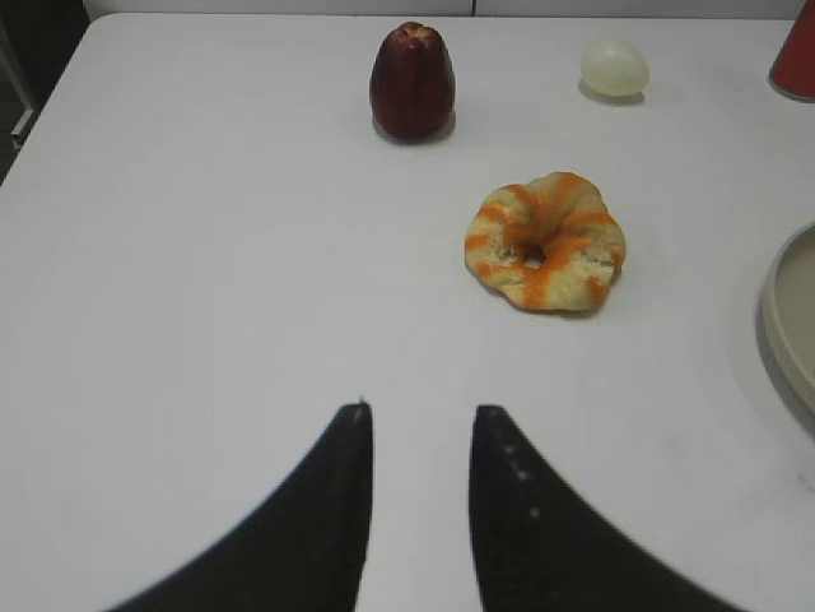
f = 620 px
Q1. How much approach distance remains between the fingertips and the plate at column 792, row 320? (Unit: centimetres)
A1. 24.8

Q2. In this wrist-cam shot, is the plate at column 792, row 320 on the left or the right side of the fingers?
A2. right

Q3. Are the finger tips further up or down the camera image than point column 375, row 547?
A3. up

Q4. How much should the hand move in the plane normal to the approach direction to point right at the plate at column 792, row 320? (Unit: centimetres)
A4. right: 22.6, then down: 8.0

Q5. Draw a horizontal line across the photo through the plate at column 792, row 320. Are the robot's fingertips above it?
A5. no

